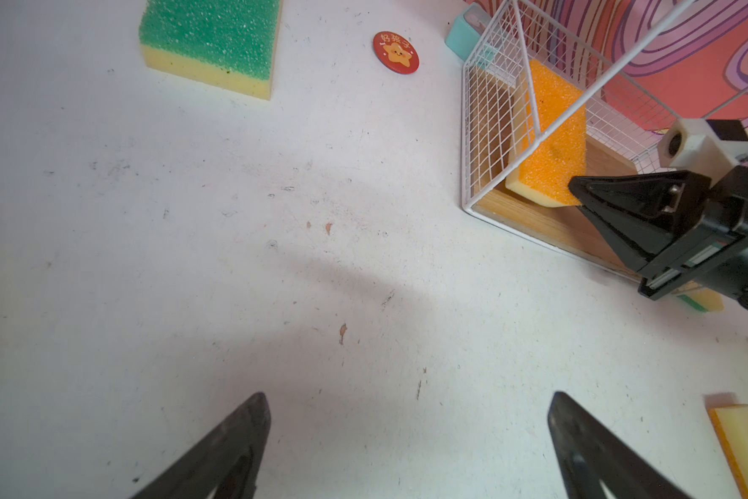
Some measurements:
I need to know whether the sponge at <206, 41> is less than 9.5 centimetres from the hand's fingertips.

no

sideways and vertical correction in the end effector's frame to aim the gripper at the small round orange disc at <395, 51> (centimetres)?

left by 0.8 / up by 12.6

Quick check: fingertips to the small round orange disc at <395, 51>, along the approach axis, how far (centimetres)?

27.5

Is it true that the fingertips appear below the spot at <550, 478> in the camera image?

no

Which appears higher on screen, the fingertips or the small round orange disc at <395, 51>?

the small round orange disc at <395, 51>

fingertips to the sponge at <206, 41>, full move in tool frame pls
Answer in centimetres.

left by 12.5 / up by 11.7 / forward by 15.5

